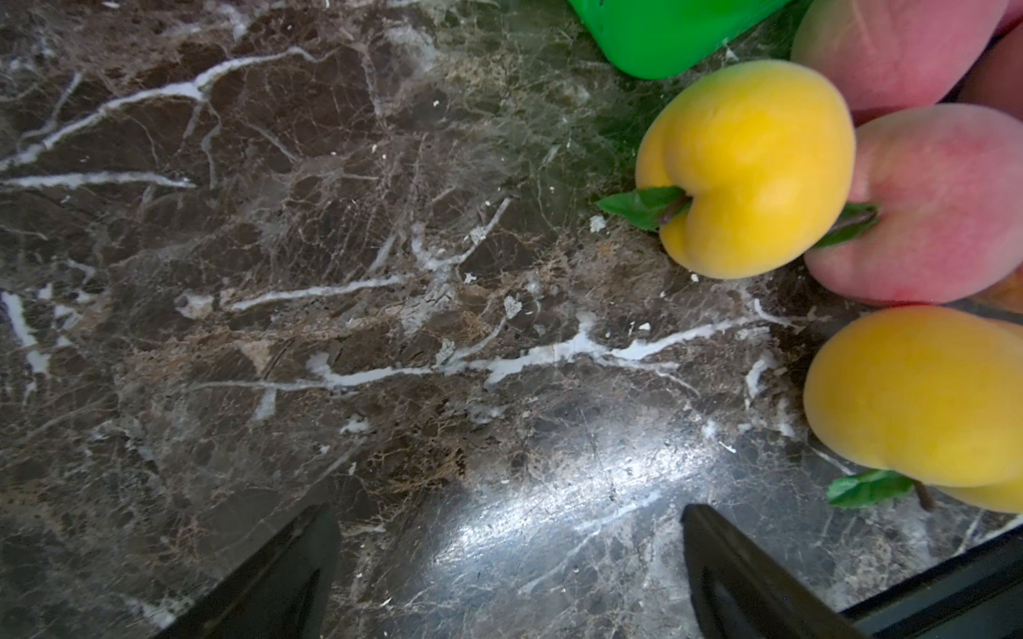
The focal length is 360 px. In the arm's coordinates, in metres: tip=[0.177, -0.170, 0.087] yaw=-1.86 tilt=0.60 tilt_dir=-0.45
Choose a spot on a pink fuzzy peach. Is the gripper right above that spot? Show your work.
Pink fuzzy peach: at (918, 238)
Spot straight below the gripper: (490, 449)
Error right in the image ≈ 0.170 m
Error up in the image ≈ 0.085 m
Image right, in the arm's axes = (cos(yaw), sin(yaw)) = (cos(-1.86), sin(-1.86)) = (-0.285, -0.958)
Image up, in the arm's axes = (-sin(yaw), cos(yaw)) = (0.958, -0.285)
Move = error right × image right + error up × image up = 0.170 × (-0.285, -0.958) + 0.085 × (0.958, -0.285) = (0.033, -0.187) m
Target = tip + move = (0.177, -0.170) + (0.033, -0.187) = (0.210, -0.357) m
Length of the move = √(0.033² + (-0.187)²) = 0.190 m
Lined up (within 0.02 m)? 0.190 ≥ 0.02, so no
